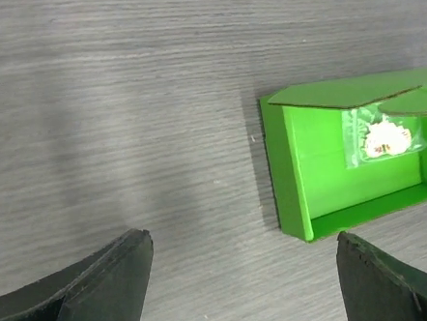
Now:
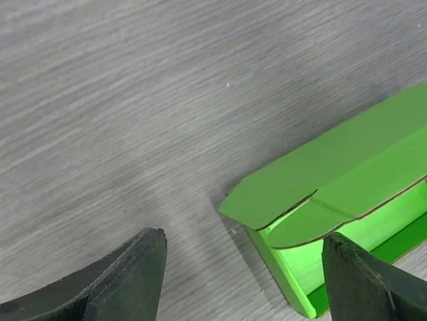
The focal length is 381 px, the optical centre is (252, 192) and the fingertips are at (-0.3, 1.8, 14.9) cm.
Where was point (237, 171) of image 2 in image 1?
[273, 82]
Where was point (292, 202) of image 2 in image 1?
[391, 92]
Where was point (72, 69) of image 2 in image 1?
out of view
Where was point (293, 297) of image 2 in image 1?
[292, 218]
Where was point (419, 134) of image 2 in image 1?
out of view
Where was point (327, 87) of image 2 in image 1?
[371, 40]
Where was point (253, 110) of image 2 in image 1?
[305, 31]
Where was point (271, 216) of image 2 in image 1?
[366, 99]
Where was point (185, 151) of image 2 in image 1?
[234, 42]
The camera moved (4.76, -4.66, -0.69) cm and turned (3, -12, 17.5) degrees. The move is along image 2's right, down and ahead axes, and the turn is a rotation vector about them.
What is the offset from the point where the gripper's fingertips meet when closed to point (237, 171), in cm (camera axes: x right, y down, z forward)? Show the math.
In image 1: (273, 82)
Lens distortion: small
With the camera's turn undone = (273, 82) rotated by (-3, 12, -17.5) degrees = (321, 87)
Shift in x = 321 - 237 = 84 px
Pixels from centre = 321 - 252 = 69 px
Depth = (focal length · move right - pixels from centre · move ahead) / shift = (381 · 4.76 - 69 · (-0.69)) / 84 = (1813.56 - (-47.61)) / 84 = 1861.17 / 84 = 22.2 cm
Right of the camera = (x - centre x) · depth / focal length = (237 - 252) · 22.2 / 381 = -0.9 cm
Down from the camera = (y - centre y) · depth / focal length = (171 - 192) · 22.2 / 381 = -1.2 cm
From the fingertips = (right, down, depth) - fingertips = (-0.9, -1.2, 22.2) - (-0.3, 1.8, 14.9) = (-0.6, -3.0, 7.3) cm
Between the fingers? no
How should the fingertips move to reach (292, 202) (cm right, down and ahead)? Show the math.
In image 1: (391, 92)
Lens distortion: small
With the camera's turn undone = (391, 92) rotated by (-3, 12, -17.5) degrees = (448, 52)
Shift in x = 448 - 292 = 156 px
Pixels from centre = 448 - 252 = 196 px
Depth = (focal length · move right - pixels from centre · move ahead) / shift = (381 · 4.76 - 196 · (-0.69)) / 156 = (1813.56 - (-135.24)) / 156 = 1948.8 / 156 = 12.5 cm
Right of the camera = (x - centre x) · depth / focal length = (292 - 252) · 12.5 / 381 = 1.3 cm
Down from the camera = (y - centre y) · depth / focal length = (202 - 192) · 12.5 / 381 = 0.3 cm
From the fingertips = (right, down, depth) - fingertips = (1.3, 0.3, 12.5) - (-0.3, 1.8, 14.9) = (1.6, -1.5, -2.4) cm
Between the fingers? no
